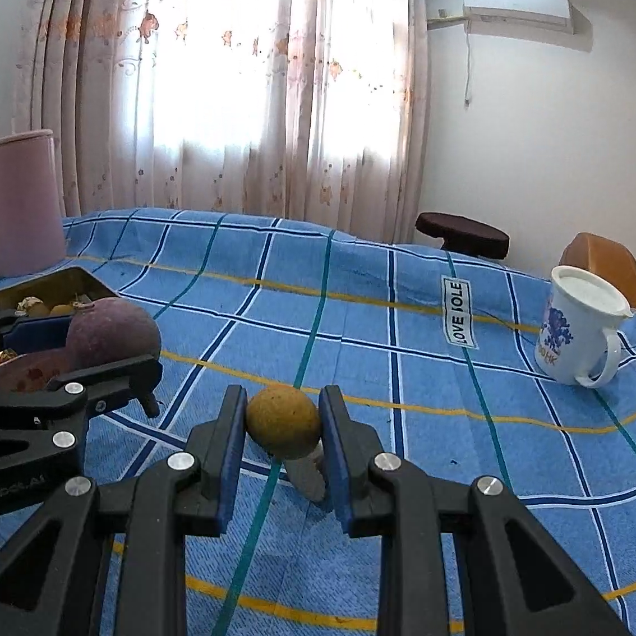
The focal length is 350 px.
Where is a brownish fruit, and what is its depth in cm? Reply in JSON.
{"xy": [280, 415], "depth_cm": 10.3}
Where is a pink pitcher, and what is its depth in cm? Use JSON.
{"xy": [22, 215], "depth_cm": 38.6}
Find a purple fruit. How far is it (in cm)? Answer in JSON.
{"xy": [115, 328], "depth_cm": 13.7}
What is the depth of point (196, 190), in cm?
126.3
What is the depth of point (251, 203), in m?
1.465
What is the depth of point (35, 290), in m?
0.297
